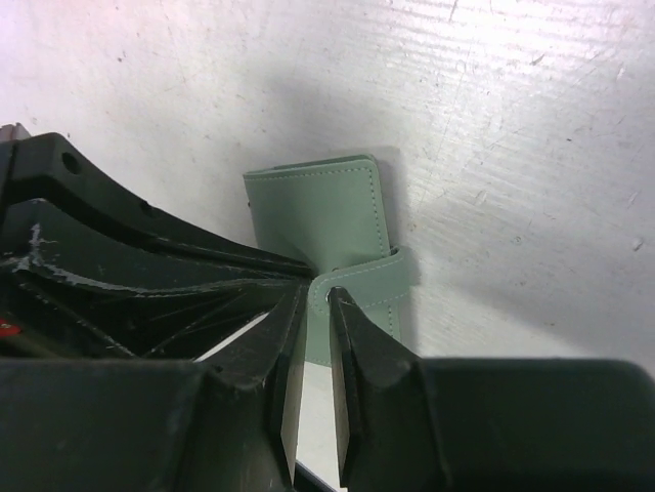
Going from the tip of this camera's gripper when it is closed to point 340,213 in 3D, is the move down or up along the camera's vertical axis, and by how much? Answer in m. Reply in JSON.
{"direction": "up", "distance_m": 0.032}

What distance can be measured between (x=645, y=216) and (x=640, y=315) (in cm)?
3.6

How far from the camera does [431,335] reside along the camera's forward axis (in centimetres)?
19.0

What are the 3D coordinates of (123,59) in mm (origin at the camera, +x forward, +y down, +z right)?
(251, -116, -127)

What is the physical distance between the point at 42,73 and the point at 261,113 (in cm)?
22.0

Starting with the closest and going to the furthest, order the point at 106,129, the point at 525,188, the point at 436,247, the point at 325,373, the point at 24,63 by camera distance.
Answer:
1. the point at 525,188
2. the point at 436,247
3. the point at 325,373
4. the point at 106,129
5. the point at 24,63

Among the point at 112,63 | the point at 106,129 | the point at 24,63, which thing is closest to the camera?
the point at 112,63

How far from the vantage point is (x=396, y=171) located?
17.5 cm

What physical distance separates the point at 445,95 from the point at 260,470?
0.466 feet

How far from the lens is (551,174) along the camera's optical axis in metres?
0.14

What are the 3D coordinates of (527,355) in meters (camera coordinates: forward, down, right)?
(0.167, 0.046, 0.085)

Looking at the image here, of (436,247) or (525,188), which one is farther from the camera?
(436,247)

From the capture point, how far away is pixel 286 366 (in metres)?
0.08

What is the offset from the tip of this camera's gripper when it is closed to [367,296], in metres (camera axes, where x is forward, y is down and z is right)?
(0.025, 0.004, 0.021)

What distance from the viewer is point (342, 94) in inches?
7.00

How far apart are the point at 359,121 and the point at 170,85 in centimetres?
12.7

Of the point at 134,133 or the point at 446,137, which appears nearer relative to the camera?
the point at 446,137

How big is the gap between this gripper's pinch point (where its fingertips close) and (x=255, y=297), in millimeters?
43

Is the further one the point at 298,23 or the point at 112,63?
the point at 112,63

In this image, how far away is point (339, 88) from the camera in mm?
178

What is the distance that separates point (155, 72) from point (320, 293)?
6.79 inches

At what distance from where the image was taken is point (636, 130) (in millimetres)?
127

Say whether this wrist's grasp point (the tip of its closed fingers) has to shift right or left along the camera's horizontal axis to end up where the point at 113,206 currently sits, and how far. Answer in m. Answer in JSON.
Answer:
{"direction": "left", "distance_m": 0.072}

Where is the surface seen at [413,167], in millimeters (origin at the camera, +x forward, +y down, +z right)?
(170, -32, 37)

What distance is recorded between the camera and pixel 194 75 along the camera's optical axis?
22.2cm

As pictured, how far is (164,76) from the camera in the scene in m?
0.23

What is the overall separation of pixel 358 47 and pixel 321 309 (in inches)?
4.38
